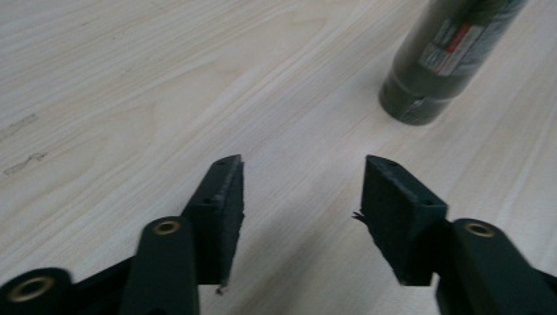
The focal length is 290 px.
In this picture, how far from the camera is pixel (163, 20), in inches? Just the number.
7.8

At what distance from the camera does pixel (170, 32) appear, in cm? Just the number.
19.2

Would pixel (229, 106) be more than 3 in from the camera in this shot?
yes

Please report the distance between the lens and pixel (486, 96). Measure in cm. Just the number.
17.5

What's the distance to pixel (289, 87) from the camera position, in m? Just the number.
0.172

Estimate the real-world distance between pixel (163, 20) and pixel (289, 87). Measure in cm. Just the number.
10.5

